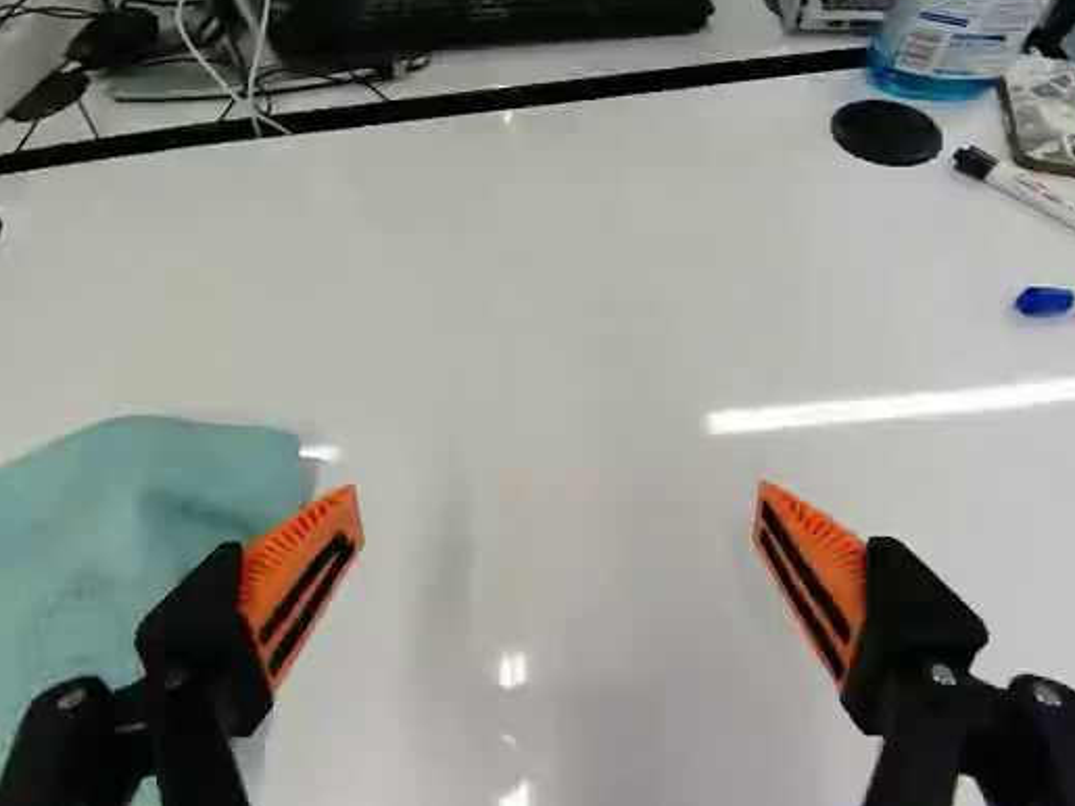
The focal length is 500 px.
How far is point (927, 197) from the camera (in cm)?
37.9
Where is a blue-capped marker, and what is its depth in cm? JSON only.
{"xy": [1040, 303], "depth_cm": 31.2}
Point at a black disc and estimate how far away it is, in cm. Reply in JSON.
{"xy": [881, 132], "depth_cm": 41.7}
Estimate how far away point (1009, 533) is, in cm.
25.6
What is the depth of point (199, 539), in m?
0.24
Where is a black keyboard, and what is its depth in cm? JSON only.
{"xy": [380, 17], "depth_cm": 48.8}
